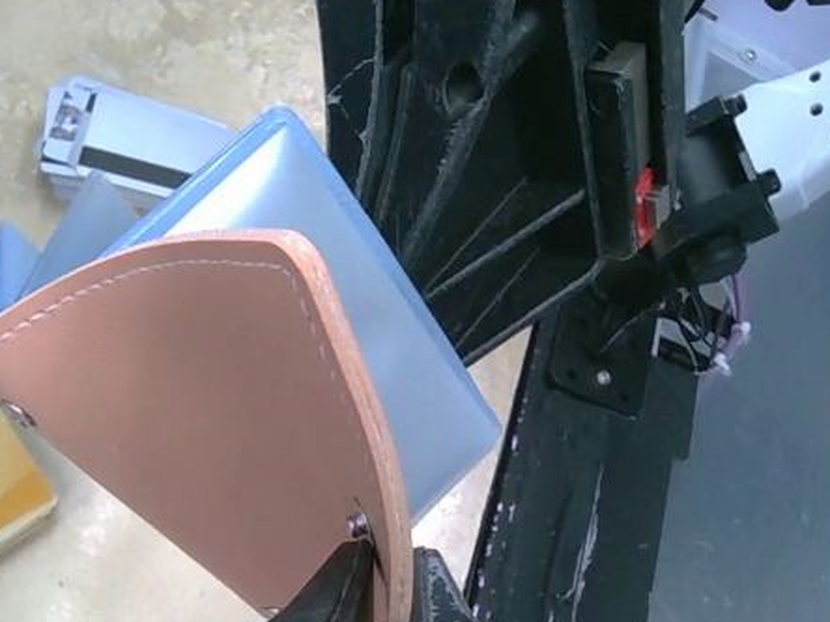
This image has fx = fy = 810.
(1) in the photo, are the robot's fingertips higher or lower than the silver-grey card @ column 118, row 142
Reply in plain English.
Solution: In the photo, the robot's fingertips appear lower than the silver-grey card @ column 118, row 142.
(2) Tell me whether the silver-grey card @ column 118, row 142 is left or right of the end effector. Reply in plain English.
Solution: With the gripper as reference, the silver-grey card @ column 118, row 142 sits to the left.
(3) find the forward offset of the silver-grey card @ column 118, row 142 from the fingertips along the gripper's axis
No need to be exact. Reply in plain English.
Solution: To be level with the silver-grey card @ column 118, row 142, the gripper must still advance 0.32 m.
